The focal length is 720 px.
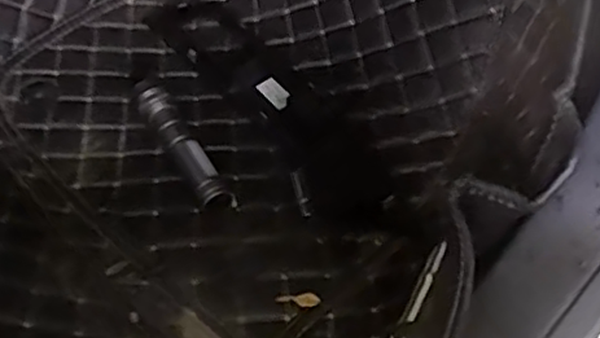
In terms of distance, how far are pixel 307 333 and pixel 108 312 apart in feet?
0.504

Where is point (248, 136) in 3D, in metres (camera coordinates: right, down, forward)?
(-0.051, -0.032, 0.705)

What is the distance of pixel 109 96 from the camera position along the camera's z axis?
0.720 metres

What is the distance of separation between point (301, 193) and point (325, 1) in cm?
24.3

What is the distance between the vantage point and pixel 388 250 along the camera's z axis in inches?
24.70

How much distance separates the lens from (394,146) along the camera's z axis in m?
0.701

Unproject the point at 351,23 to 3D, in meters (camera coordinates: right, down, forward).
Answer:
(0.055, -0.154, 0.756)

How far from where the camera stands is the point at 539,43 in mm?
635

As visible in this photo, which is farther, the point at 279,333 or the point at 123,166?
the point at 123,166

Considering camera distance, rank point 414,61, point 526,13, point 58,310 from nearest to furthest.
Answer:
point 58,310 → point 526,13 → point 414,61

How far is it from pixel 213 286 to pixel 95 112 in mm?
230

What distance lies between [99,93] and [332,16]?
0.258m

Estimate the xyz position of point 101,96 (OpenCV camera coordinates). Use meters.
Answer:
(-0.200, -0.073, 0.721)

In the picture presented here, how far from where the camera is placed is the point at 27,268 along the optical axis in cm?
55.4

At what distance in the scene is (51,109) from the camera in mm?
698

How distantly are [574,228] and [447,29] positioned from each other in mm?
282

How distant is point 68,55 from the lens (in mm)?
752

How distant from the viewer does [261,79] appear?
2.457 feet

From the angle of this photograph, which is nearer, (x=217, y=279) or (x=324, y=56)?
(x=217, y=279)

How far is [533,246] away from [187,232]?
0.284 m

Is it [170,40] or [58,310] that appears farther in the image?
[170,40]

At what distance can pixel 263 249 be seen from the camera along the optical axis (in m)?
0.615

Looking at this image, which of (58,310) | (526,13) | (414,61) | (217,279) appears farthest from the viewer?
(414,61)
